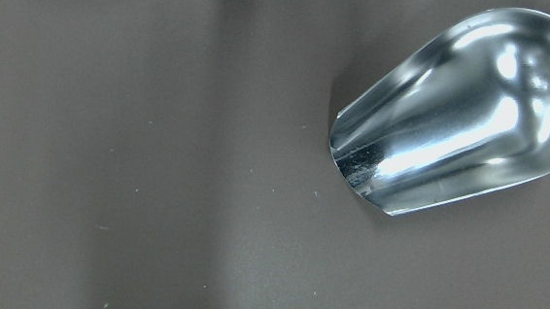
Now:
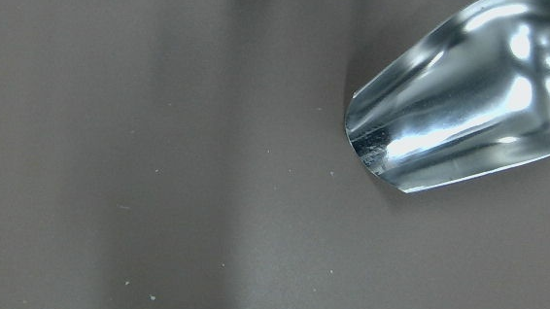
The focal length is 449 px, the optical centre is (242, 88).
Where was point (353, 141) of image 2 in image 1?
[337, 160]
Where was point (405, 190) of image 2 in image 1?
[390, 213]
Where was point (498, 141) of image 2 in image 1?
[485, 162]
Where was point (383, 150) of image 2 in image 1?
[368, 169]
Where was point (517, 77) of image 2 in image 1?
[503, 96]
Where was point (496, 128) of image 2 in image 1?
[482, 149]
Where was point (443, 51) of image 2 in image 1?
[431, 69]
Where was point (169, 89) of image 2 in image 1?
[150, 106]
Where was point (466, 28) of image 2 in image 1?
[454, 46]
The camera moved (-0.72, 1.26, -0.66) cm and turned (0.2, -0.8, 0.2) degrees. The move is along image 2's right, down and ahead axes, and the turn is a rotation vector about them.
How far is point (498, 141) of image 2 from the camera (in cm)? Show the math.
Same point in image 1: (485, 162)
Lens distortion: small
With the camera's turn undone = (485, 162) rotated by (-0.2, 0.8, -0.2) degrees = (494, 163)
Parallax in y = 163 − 141 = 22 px
Pixels from centre = 163 − 88 = 75 px
Depth = (focal length × move down − pixels from centre × move ahead) ÷ parallax = (449 × 1.26 − 75 × (-0.66)) ÷ 22 = (565.74 − (-49.5)) ÷ 22 = 615.24 ÷ 22 = 28.0 cm
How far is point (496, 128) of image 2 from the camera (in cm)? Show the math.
Same point in image 1: (482, 149)
Lens distortion: small
With the camera's turn undone = (482, 149) rotated by (-0.2, 0.8, -0.2) degrees = (490, 150)
Parallax in y = 150 − 128 = 22 px
Pixels from centre = 150 − 88 = 62 px
Depth = (focal length × move down − pixels from centre × move ahead) ÷ parallax = (449 × 1.26 − 62 × (-0.66)) ÷ 22 = (565.74 − (-40.92)) ÷ 22 = 606.66 ÷ 22 = 27.6 cm
